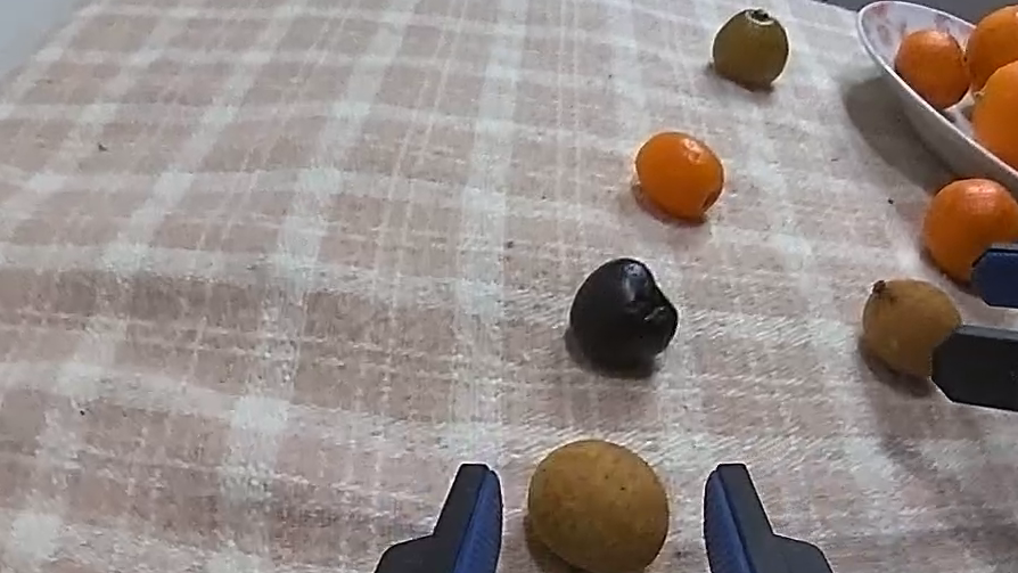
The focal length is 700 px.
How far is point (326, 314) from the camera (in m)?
0.158
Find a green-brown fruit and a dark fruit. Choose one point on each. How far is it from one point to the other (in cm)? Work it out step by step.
Green-brown fruit: pixel (749, 44), depth ≈ 27.3 cm
Dark fruit: pixel (623, 313), depth ≈ 16.1 cm
Difference across the image ≈ 12.3 cm
Depth difference = 27.3 - 16.1 = 11.2 cm
Distance = √(difference across the image² + depth difference²) = √(12.3² + 11.2²) = 16.6 cm
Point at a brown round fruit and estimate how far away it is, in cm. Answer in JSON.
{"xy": [598, 507], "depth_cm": 12.2}
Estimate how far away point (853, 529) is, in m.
0.150
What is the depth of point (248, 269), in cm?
16.1
